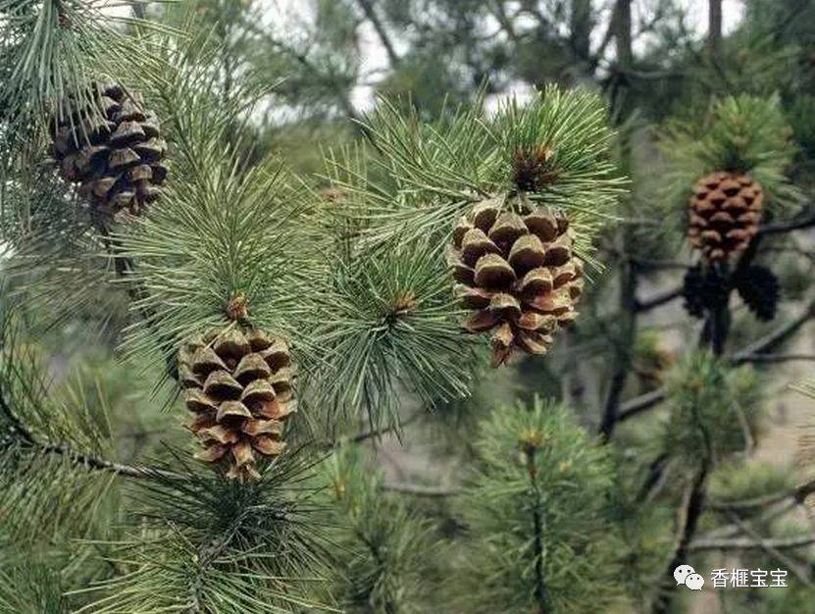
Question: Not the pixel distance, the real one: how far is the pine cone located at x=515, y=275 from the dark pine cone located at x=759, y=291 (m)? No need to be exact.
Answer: 1.0 metres.

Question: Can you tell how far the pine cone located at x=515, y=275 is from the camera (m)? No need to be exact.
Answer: 1.3 metres.

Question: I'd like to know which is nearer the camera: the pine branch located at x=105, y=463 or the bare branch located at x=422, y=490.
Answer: The pine branch.

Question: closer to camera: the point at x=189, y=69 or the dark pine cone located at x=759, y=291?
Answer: The point at x=189, y=69.

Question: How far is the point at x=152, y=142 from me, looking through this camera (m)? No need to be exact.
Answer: 1.4 metres.

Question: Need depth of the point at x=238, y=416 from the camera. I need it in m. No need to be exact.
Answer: 1.3 metres.

